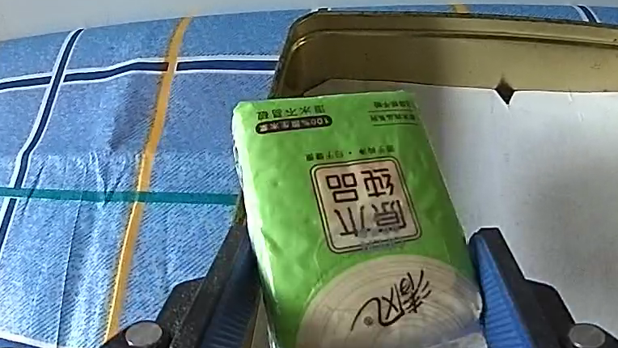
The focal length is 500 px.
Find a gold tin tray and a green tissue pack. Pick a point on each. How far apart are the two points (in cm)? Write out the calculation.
Gold tin tray: pixel (366, 47), depth ≈ 21.8 cm
Green tissue pack: pixel (353, 226), depth ≈ 9.4 cm
Difference in the image plane ≈ 5.0 cm
Depth difference = 21.8 - 9.4 = 12.4 cm
Straight-line distance = √(difference in the image plane² + depth difference²) = √(5.0² + 12.4²) = 13.4 cm
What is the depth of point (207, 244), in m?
0.189
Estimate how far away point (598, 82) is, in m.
0.221
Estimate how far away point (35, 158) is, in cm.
21.9
